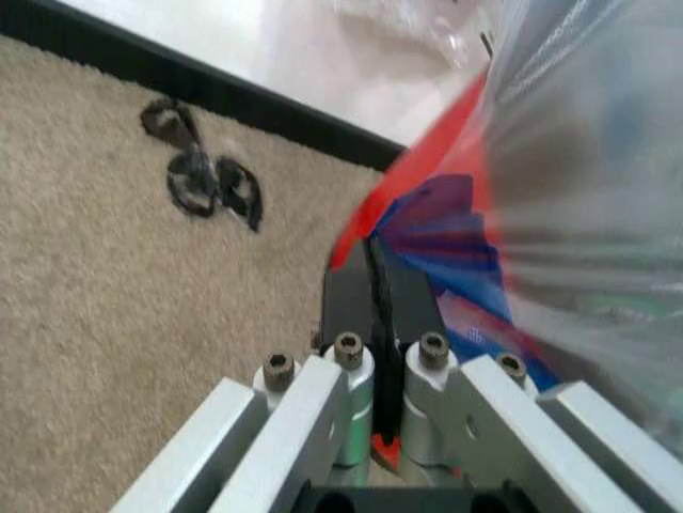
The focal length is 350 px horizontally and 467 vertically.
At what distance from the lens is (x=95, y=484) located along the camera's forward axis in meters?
0.266

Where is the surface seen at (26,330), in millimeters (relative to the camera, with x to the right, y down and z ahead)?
(-254, 45, 277)

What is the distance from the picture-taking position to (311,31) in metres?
0.396

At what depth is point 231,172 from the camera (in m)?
0.425

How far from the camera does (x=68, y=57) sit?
36.7cm

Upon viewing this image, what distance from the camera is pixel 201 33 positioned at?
379 millimetres

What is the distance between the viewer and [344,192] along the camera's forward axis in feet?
1.700

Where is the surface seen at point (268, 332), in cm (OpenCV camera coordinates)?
(-7.9, 6.3, 38.5)

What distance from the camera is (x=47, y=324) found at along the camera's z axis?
286 mm

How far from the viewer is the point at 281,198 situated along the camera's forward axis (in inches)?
17.99

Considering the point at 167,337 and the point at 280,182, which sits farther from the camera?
the point at 280,182

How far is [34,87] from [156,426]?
0.283m

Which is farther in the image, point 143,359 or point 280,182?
point 280,182

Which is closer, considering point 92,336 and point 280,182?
point 92,336

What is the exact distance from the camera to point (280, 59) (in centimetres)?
41.4

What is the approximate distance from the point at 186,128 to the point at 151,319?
18.2cm

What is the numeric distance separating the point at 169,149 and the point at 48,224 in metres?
0.130

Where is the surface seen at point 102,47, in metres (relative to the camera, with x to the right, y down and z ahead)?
(-0.255, -0.169, 0.369)

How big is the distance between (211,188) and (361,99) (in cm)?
21.7

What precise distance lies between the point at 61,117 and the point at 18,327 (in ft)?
0.550

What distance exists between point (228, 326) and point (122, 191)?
0.151 meters
